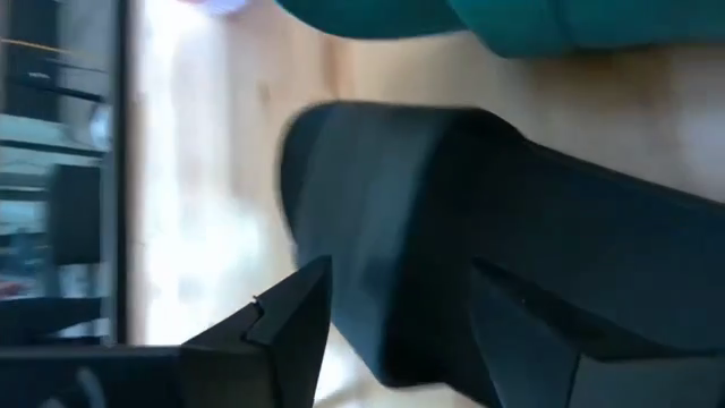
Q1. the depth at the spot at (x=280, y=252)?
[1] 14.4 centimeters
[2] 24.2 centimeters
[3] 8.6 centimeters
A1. 2

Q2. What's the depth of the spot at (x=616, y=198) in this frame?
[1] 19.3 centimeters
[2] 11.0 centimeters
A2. 2

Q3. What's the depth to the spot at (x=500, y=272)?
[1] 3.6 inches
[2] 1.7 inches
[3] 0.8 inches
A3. 1

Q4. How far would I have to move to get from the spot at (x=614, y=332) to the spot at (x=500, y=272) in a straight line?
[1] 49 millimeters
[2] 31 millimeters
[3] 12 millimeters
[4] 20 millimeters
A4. 2

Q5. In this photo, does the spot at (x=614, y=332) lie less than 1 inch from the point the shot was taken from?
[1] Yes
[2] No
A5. 2

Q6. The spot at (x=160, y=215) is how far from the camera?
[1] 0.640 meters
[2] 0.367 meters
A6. 2

